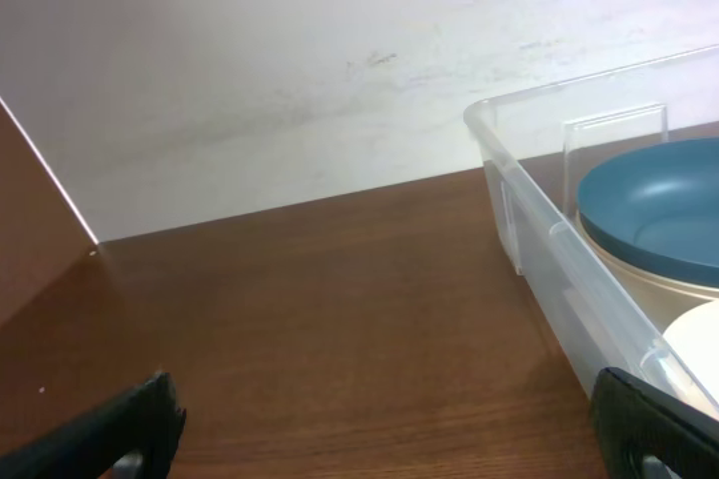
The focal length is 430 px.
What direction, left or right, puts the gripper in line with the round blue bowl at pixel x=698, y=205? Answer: Right
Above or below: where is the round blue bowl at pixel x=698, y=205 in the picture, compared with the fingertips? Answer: Above
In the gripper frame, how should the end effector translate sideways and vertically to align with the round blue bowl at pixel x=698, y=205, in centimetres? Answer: Right by 25.9 centimeters / down by 6.0 centimeters
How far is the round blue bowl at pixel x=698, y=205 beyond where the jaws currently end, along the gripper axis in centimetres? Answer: 26.7 centimeters
